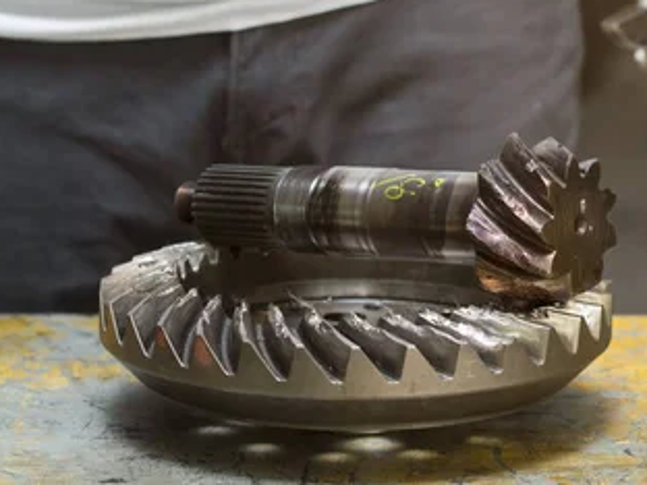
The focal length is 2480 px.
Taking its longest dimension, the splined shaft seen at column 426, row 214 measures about 24cm.
